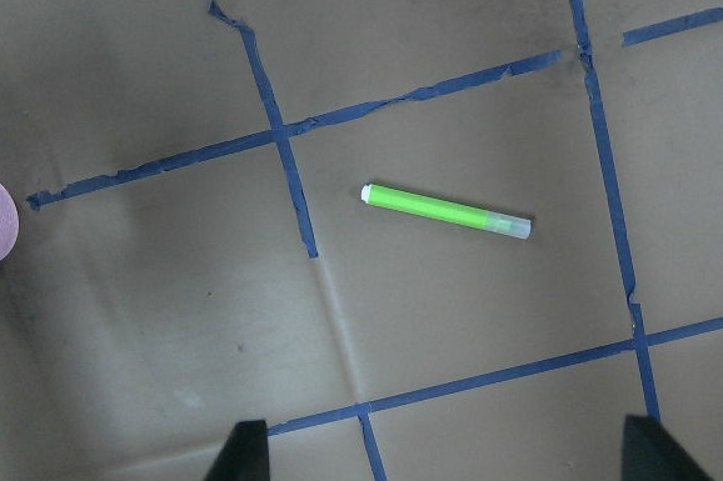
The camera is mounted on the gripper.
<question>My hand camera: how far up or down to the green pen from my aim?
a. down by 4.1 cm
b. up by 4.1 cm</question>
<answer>b</answer>
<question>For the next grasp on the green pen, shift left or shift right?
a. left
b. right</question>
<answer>b</answer>
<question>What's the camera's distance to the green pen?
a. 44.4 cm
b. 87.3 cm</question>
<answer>a</answer>
